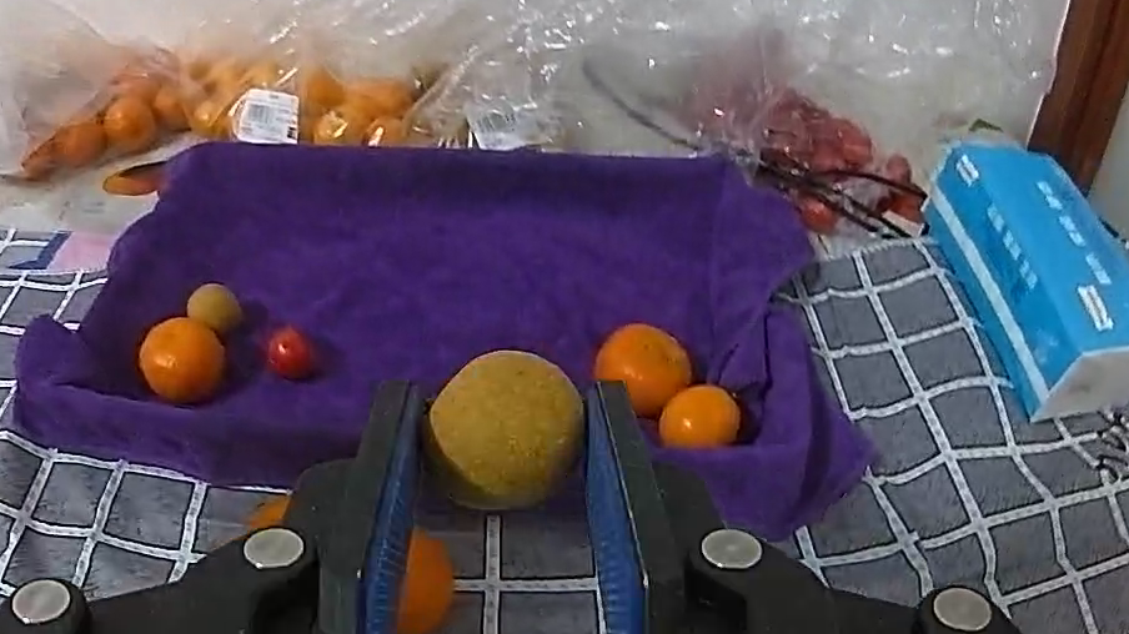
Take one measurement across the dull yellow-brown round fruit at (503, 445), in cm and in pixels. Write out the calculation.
Actual span ~ 2.4 cm
Edge pixels: (503, 351), (503, 511)
Apparent span = 511 - 351 = 160 px
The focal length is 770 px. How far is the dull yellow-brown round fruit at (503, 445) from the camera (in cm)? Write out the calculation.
Depth = focal length * actual span / apparent span = 770 * 2.4 / 160 = 11.6 cm
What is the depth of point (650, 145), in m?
0.466
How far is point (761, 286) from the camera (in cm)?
35.8
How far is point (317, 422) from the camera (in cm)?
32.9
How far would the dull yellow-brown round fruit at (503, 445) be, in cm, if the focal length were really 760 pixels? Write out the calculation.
Depth = focal length * actual span / apparent span = 760 * 2.4 / 160 = 11.4 cm
